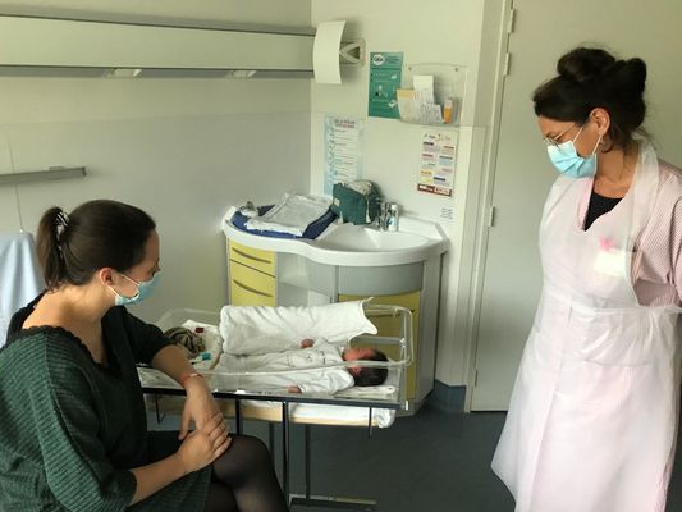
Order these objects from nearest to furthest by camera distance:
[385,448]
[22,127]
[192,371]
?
[192,371]
[22,127]
[385,448]

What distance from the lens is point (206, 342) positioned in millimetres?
1770

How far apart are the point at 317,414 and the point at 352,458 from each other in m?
1.08

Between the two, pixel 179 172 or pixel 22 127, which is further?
pixel 179 172

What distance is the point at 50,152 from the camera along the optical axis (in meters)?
2.30

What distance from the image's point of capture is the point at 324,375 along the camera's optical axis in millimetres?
1537

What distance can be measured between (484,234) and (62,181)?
5.60 feet

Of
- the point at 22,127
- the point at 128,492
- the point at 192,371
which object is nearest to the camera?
the point at 128,492

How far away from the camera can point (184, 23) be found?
250 centimetres

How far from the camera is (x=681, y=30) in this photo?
94.6 inches

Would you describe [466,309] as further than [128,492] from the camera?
Yes

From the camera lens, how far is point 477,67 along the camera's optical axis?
240 cm

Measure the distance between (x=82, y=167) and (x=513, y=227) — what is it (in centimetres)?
177

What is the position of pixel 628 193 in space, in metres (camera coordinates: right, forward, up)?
(0.68, 1.46, 0.15)

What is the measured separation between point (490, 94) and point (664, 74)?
2.28 feet

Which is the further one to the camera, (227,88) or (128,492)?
(227,88)

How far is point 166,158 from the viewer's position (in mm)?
2664

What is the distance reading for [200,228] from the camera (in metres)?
2.86

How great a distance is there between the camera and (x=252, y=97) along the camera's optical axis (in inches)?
114

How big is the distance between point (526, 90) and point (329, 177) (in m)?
1.09

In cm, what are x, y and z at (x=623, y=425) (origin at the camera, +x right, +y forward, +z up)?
(72, 157, -43)

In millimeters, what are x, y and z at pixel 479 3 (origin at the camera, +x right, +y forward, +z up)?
(526, 2351, 963)

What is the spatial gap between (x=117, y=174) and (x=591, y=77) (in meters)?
1.85
